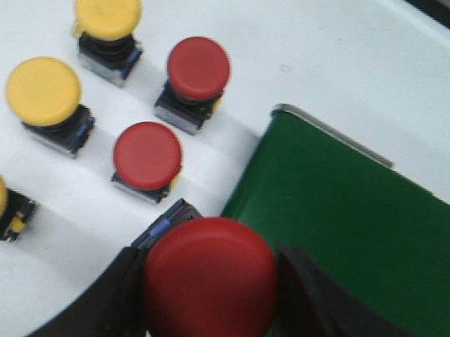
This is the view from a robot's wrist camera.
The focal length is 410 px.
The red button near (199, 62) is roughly 3.6cm across.
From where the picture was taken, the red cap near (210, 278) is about 10.3cm away.
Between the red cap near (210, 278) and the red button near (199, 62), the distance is 16.6cm.
